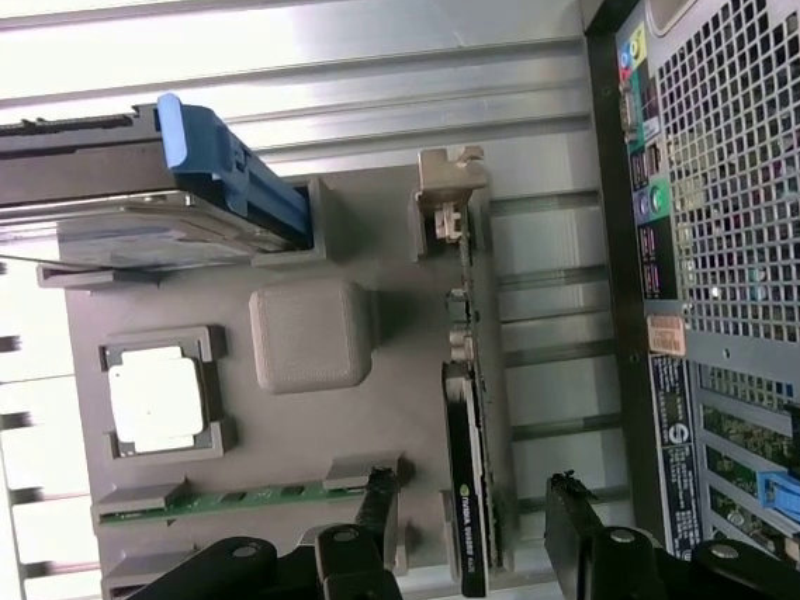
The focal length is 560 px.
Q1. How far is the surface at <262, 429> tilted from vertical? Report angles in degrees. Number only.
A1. 88

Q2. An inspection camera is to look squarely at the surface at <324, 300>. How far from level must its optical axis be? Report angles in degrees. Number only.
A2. 85

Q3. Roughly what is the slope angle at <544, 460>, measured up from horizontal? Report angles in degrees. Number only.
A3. 0

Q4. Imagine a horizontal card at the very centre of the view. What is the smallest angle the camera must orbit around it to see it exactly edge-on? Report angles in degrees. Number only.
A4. 86

